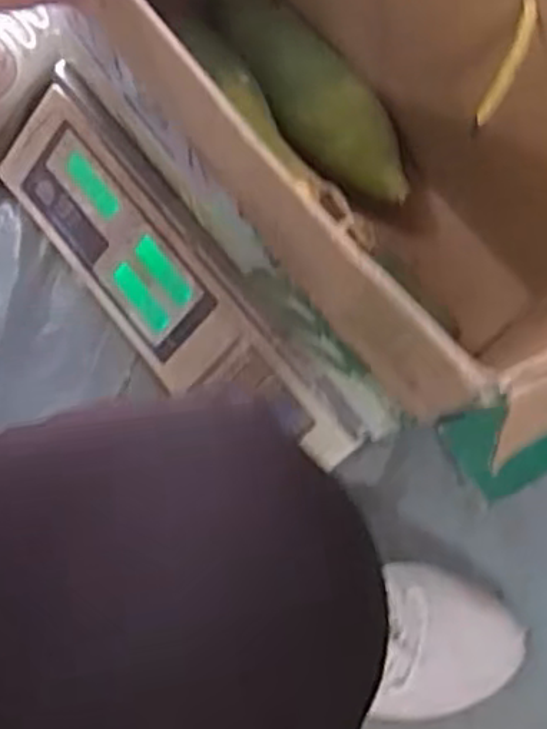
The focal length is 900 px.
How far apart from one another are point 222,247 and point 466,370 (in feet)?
0.929

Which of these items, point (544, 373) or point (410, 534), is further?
point (410, 534)

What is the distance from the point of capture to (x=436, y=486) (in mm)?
681

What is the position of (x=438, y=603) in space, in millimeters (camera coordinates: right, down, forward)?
(106, 149, 612)

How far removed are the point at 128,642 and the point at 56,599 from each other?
2.6cm

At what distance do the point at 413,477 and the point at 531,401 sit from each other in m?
0.354

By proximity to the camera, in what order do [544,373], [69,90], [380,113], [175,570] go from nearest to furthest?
[175,570] < [544,373] < [380,113] < [69,90]

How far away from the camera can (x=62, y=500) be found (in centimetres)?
27.5

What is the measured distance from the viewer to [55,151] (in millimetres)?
645

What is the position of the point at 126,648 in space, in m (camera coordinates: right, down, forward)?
(-0.039, 0.073, 0.255)

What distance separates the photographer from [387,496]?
0.673 meters

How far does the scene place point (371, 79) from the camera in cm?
55.6

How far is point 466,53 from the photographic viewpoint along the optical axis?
1.483ft

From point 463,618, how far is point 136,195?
1.158ft

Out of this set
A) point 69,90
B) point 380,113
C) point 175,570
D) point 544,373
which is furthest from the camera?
point 69,90

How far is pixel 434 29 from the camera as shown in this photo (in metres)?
0.463

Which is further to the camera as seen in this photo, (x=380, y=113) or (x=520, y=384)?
(x=380, y=113)

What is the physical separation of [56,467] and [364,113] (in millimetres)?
363

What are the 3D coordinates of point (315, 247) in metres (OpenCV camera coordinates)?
(0.017, -0.047, 0.353)

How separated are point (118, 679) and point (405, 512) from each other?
443 mm

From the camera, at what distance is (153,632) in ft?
0.836

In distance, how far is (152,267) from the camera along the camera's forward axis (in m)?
0.640
